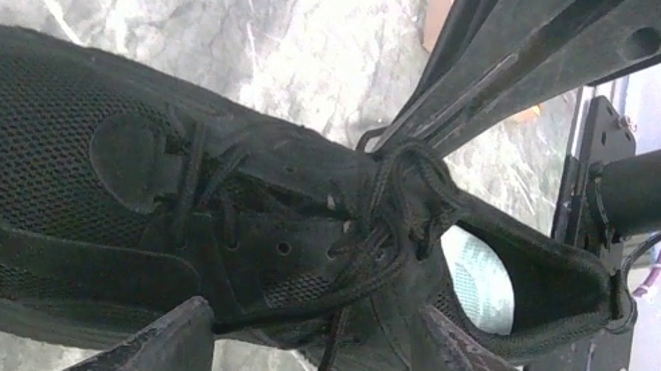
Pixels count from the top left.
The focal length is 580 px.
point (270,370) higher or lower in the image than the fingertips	lower
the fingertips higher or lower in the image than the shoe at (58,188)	lower
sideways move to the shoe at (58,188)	left: 6.6 cm
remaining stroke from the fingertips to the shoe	2.5 cm
